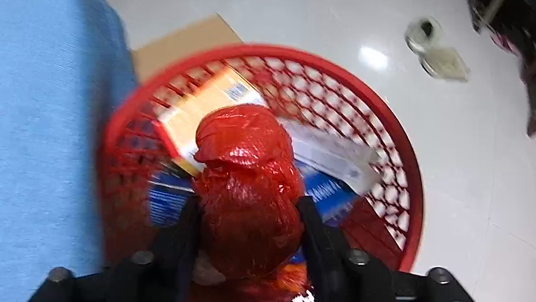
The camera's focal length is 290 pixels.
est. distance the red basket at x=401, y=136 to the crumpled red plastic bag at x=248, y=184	0.159 m
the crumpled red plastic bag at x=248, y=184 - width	0.042 m
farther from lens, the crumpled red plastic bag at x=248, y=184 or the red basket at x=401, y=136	The red basket
